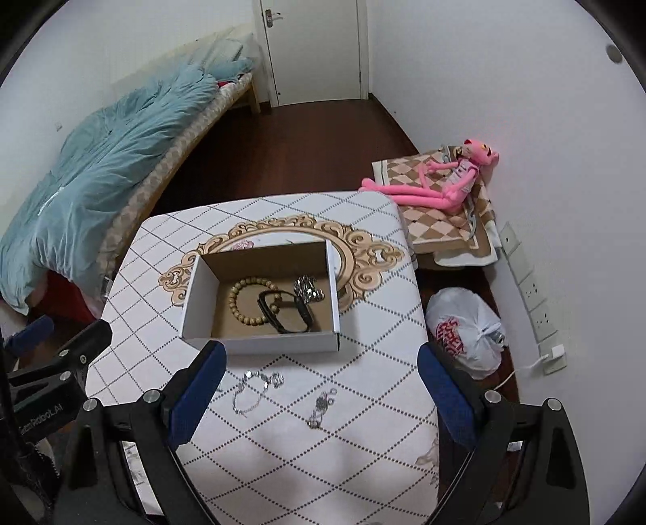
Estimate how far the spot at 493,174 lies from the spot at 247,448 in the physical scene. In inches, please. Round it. The vector from the spot at 247,448 to the spot at 493,174 has a length of 35 inches.
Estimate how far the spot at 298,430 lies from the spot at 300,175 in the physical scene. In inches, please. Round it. The vector from the spot at 300,175 to the spot at 298,430 has a length of 49 inches.
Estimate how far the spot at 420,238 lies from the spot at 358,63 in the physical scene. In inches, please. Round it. The vector from the spot at 358,63 to the spot at 420,238 has a length of 80 inches.
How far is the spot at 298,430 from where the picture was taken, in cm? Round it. Seen from the camera, the spot at 298,430 lies at a depth of 25 centimeters.
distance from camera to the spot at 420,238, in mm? Along the camera's viewing axis, the spot at 420,238 is 676 millimeters out.
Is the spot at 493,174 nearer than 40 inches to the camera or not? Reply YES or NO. YES
